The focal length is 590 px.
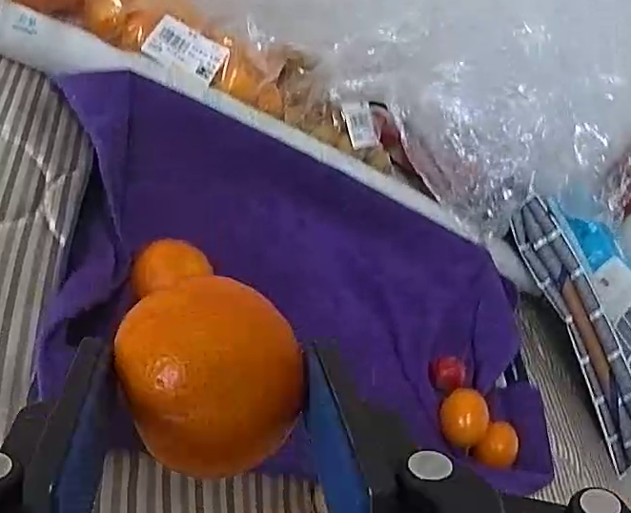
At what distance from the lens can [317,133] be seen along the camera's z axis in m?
0.452

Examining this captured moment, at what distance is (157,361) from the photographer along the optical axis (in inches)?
4.11

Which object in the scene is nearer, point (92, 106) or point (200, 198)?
point (92, 106)

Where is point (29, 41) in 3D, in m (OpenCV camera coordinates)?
(-0.170, -0.129, 0.305)

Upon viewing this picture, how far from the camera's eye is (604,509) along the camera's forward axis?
0.245ft

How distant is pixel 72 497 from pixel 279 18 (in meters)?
0.437

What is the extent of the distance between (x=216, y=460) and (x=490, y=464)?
0.254 m

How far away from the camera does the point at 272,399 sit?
0.364 ft

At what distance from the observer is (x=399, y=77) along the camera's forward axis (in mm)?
480

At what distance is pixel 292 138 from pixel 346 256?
0.288 ft

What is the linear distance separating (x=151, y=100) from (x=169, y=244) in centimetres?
10.8

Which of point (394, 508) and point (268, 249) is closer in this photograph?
point (394, 508)

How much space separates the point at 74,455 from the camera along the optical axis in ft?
0.266

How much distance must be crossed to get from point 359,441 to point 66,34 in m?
0.320

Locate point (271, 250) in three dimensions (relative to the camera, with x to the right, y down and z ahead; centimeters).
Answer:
(-2.7, -0.4, 36.0)

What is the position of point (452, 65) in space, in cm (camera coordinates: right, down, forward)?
(12.6, -16.6, 49.4)

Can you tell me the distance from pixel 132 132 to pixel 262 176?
93 millimetres

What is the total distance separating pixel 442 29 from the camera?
0.481m

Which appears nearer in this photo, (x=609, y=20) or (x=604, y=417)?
(x=604, y=417)

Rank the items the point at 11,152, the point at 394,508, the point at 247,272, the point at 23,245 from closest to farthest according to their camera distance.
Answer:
the point at 394,508 → the point at 23,245 → the point at 11,152 → the point at 247,272

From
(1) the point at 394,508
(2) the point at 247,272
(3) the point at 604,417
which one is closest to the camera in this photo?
(1) the point at 394,508

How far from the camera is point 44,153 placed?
29.6 cm

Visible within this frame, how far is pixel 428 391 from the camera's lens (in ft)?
1.201
